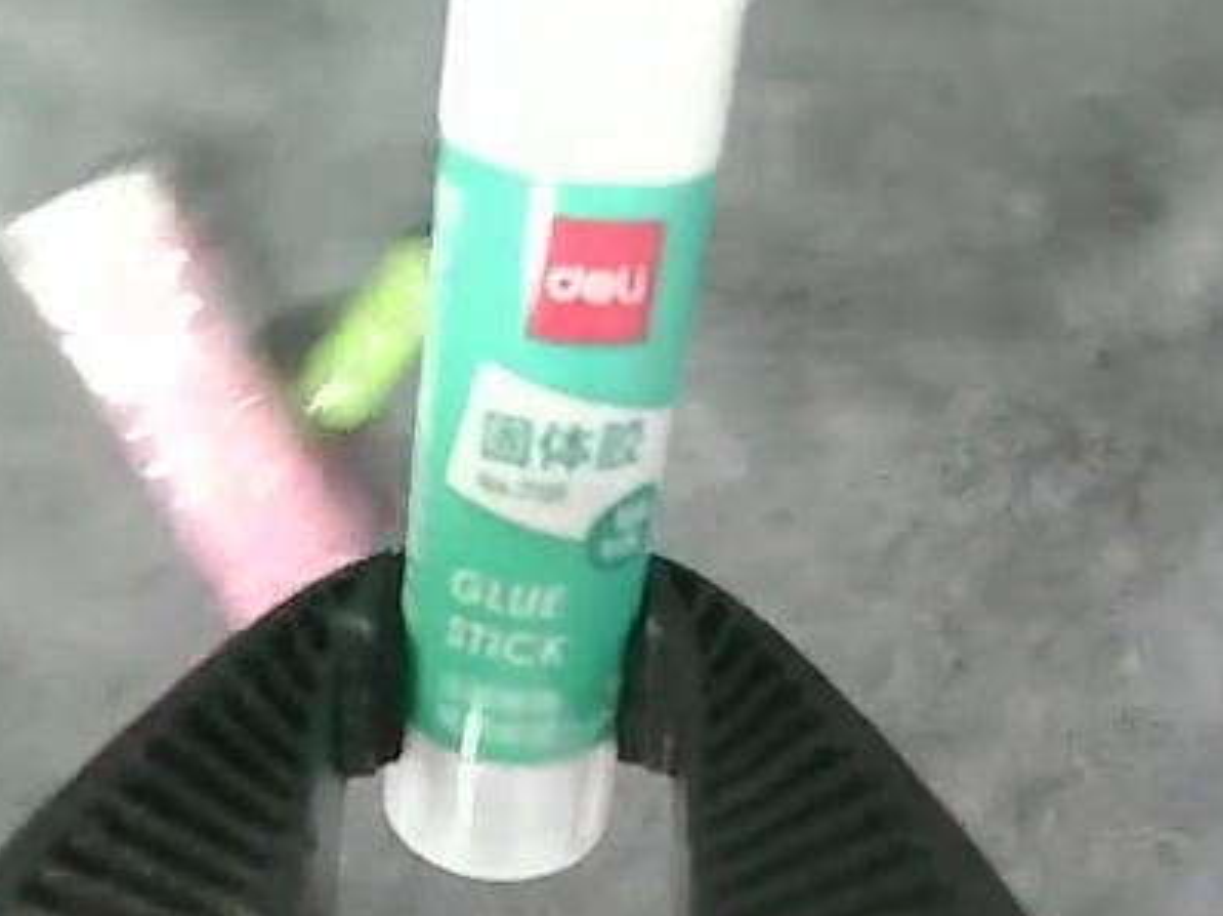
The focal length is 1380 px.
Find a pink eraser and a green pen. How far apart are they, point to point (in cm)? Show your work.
Pink eraser: pixel (185, 385), depth ≈ 16.4 cm
Green pen: pixel (370, 330), depth ≈ 17.1 cm
Difference in the image plane ≈ 2.2 cm
Depth difference = 17.1 - 16.4 = 0.7 cm
Straight-line distance = sqrt(difference in the image plane^2 + depth difference^2) = sqrt(2.2^2 + 0.7^2) = 2.3 cm
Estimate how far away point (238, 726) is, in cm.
10.5
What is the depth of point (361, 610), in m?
0.122
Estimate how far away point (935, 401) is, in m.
0.180
